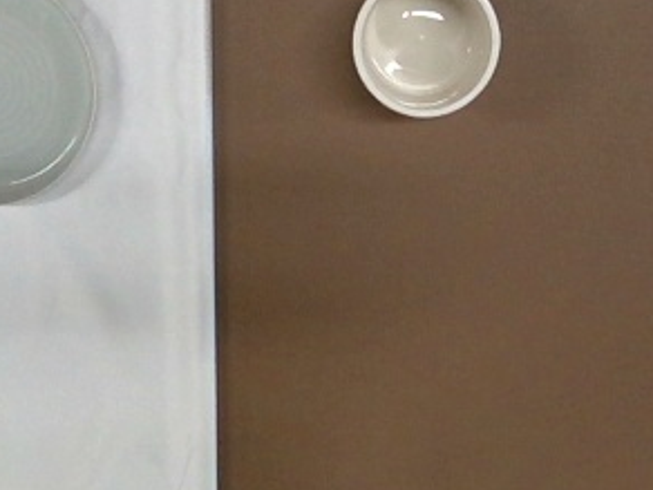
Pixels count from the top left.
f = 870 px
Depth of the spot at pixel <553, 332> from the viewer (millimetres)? 683 millimetres.
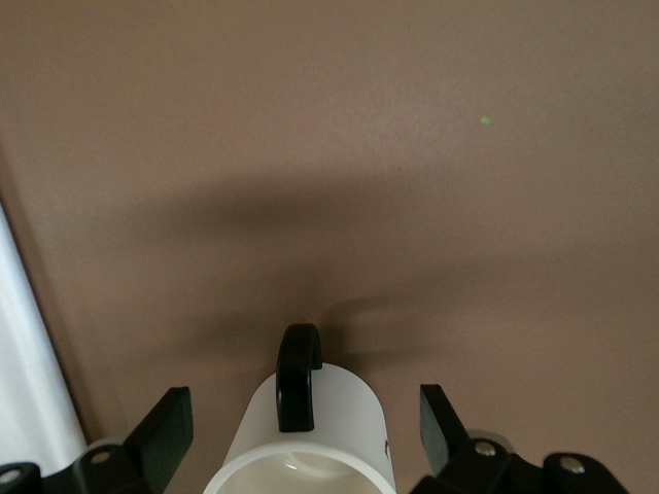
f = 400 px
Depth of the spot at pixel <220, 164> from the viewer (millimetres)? 232 millimetres.
